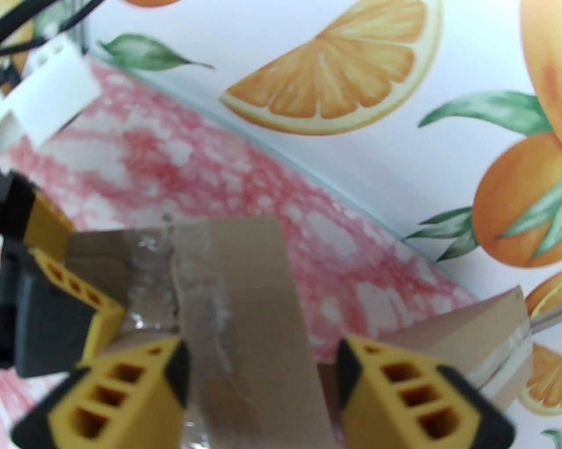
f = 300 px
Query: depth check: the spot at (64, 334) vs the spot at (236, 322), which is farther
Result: the spot at (236, 322)
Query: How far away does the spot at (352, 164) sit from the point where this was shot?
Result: 0.407 meters
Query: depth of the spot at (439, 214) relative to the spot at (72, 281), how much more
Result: 0.275 meters
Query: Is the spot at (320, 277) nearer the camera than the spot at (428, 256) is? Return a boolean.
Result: true
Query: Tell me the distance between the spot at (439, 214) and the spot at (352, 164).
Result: 0.156 meters
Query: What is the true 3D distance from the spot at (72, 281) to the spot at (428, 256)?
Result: 0.510 meters
